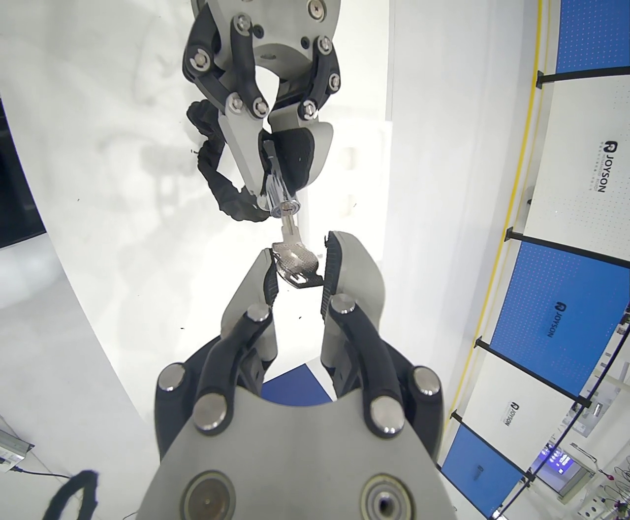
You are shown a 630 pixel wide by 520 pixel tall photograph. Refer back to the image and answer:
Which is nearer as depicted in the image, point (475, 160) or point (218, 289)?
point (218, 289)

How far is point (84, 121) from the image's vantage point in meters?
0.280

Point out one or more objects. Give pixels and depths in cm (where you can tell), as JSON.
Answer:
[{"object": "silver key", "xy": [294, 263], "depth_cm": 12.4}, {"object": "black sheathed cable", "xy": [217, 181]}]

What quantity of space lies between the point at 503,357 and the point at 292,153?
3771 millimetres

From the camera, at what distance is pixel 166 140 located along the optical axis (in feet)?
1.084

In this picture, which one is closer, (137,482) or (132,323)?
(132,323)

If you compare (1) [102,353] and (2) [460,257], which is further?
(2) [460,257]

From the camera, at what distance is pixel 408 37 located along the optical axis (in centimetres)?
115.4

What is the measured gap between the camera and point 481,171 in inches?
71.78

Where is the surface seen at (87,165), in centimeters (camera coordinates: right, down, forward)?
(-28.9, -11.6, 29.7)

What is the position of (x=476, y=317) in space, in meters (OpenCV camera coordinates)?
(2.045, 0.779, 2.690)

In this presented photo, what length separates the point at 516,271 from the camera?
7.889 ft

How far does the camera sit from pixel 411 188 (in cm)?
149.1

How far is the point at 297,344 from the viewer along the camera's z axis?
58.8cm

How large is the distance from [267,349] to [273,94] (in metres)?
0.417

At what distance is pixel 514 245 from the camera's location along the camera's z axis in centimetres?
241.9

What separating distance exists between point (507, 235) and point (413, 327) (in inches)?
58.00

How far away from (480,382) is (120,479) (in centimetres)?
397.1
